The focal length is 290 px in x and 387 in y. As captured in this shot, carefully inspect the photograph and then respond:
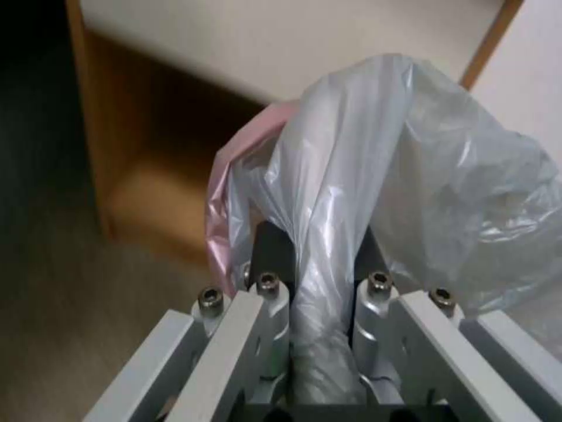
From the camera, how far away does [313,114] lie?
0.382 ft

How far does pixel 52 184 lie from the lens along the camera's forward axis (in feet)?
1.552

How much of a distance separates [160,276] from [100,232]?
0.373 ft

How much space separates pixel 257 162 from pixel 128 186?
400 millimetres

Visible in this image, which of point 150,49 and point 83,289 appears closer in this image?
point 150,49

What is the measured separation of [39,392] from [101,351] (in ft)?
0.223

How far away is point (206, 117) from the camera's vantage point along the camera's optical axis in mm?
598

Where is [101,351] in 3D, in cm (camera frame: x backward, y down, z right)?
(-38.6, 14.4, -24.2)

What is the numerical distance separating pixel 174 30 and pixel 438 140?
24.6 cm

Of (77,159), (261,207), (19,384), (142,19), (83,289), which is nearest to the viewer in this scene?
(261,207)

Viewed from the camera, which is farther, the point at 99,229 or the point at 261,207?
the point at 99,229

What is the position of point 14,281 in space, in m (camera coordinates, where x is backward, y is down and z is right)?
(-0.395, 0.074, -0.366)

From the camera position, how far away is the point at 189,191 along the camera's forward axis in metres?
0.486

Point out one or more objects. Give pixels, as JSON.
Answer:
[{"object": "pink rim band", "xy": [217, 189]}]

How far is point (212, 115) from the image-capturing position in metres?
0.607

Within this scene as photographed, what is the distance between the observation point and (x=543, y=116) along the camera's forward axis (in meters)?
0.610

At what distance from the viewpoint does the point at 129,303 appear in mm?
427

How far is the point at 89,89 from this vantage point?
31.7 centimetres
